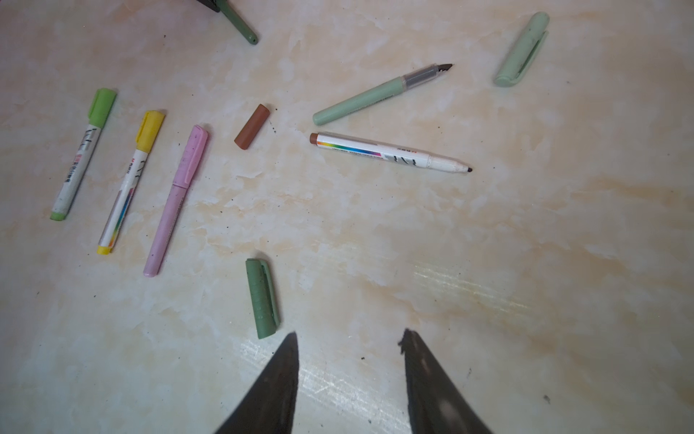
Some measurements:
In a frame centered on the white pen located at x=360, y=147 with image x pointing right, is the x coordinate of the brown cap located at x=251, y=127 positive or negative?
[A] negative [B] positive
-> [A] negative
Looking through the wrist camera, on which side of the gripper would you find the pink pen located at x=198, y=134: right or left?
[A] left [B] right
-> [A] left
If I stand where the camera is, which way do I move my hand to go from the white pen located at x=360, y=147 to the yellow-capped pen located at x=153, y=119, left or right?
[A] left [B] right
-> [A] left
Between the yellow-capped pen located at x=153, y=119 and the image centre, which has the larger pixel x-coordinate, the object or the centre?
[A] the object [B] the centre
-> [B] the centre
